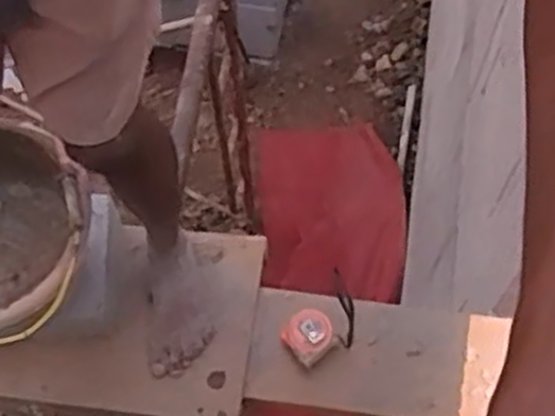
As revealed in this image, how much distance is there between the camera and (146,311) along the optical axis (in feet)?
4.107

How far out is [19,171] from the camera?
3.688ft

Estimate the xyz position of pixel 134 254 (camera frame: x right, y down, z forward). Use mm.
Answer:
(-229, 74, 1306)

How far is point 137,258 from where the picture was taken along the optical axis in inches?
51.08

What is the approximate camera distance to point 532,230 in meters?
0.295

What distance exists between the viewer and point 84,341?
124.4 centimetres

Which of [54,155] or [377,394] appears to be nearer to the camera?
[54,155]

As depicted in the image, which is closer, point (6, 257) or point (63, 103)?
point (63, 103)

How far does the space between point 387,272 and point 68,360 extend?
186.3cm

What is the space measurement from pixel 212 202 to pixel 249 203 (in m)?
0.129

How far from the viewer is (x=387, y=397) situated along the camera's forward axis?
1213 mm

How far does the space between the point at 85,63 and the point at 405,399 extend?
71.9 cm

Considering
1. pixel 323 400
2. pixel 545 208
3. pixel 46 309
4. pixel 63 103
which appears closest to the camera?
pixel 545 208

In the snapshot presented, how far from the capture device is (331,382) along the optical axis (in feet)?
4.029

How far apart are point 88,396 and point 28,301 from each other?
293mm

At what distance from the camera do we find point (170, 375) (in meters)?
1.227

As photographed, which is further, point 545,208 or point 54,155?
point 54,155

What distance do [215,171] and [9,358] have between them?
167.8 centimetres

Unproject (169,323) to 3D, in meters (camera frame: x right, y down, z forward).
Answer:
(-0.166, 0.177, 1.251)

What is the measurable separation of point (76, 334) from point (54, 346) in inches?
1.53

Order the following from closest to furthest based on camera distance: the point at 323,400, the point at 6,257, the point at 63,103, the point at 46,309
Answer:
the point at 63,103
the point at 46,309
the point at 6,257
the point at 323,400

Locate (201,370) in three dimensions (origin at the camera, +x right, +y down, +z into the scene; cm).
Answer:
(-11.5, 24.6, 122.6)

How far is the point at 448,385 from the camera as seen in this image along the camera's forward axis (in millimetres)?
1228
